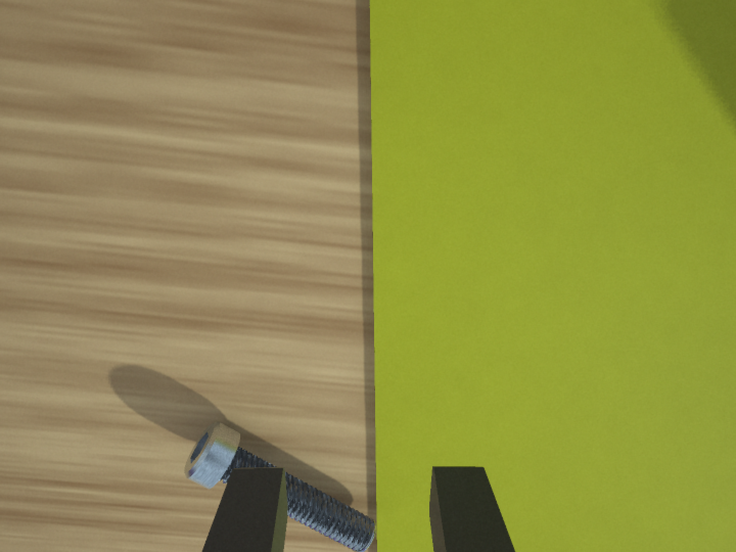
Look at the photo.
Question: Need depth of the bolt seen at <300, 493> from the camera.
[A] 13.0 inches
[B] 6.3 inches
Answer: B

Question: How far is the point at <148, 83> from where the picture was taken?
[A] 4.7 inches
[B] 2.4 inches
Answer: A

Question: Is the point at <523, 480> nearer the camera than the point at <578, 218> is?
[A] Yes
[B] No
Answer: B

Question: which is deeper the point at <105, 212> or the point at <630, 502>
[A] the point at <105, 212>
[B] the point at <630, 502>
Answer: B

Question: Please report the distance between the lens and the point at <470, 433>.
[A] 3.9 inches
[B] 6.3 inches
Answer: B

